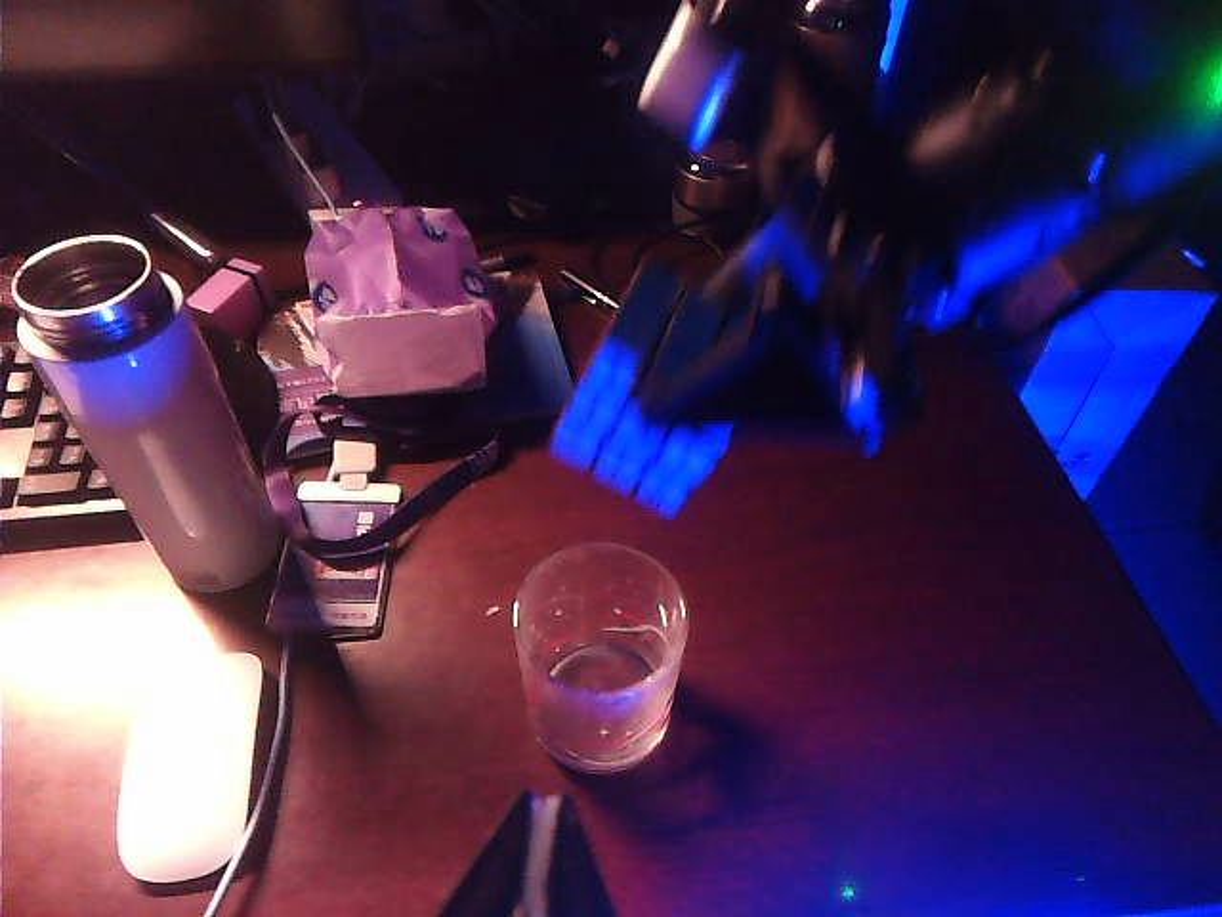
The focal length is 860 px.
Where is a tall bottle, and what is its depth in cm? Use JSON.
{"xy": [117, 348], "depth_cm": 36.3}
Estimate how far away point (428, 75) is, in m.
0.89
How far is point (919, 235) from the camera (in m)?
0.27
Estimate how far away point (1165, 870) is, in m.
0.41
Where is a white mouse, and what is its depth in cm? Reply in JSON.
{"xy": [184, 791], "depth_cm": 40.8}
